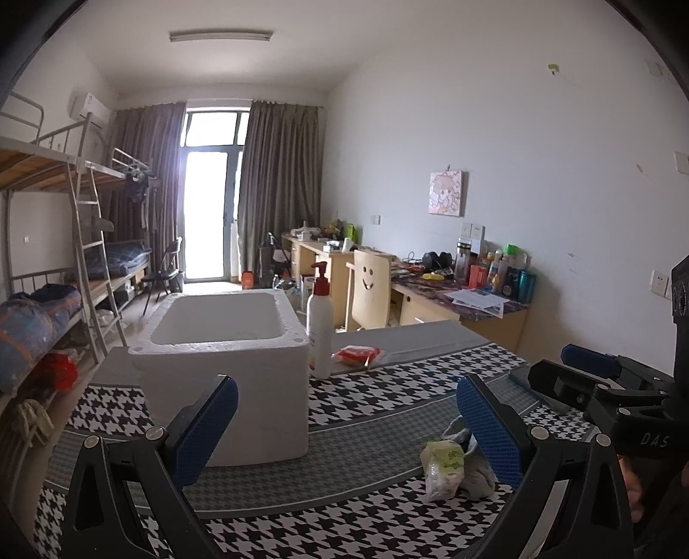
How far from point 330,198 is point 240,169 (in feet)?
4.609

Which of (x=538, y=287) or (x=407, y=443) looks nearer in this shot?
(x=407, y=443)

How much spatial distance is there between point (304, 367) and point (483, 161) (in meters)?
1.573

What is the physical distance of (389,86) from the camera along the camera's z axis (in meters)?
1.904

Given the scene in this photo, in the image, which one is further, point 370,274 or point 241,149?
point 241,149

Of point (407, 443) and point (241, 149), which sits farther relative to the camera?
point (241, 149)

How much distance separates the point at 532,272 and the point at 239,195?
3.555 meters

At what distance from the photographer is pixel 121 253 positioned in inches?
92.23

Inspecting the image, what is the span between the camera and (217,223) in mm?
3418

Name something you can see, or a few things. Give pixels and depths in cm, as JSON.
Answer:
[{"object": "sock", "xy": [472, 471], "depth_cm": 24.7}, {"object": "white foam box", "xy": [228, 366], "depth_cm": 20.7}, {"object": "packet", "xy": [444, 467], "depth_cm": 23.5}]

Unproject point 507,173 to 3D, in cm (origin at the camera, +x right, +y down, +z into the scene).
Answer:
(86.8, -68.1, 111.6)

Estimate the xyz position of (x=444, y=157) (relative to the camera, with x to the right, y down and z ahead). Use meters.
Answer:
(0.662, -0.966, 1.527)

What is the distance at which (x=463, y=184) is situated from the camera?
4.649ft

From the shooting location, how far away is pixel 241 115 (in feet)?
9.938

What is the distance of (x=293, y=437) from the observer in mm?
261

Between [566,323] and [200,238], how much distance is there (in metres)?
4.109

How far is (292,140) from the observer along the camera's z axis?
131.02 inches

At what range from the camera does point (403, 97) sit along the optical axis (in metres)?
1.775
